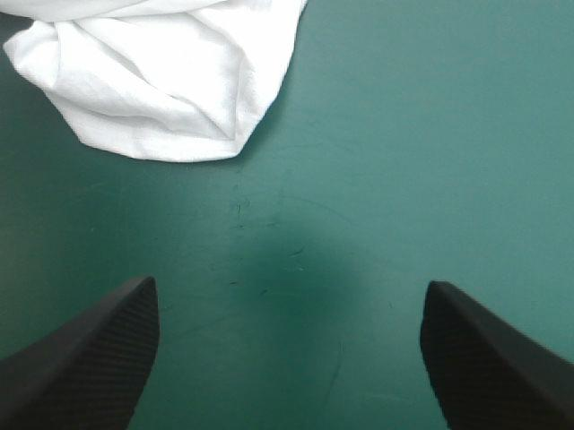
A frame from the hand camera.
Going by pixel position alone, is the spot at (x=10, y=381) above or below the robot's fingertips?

Below.

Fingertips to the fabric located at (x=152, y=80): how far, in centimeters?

Roughly 20.1 cm.

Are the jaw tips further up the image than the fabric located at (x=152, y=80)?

No.

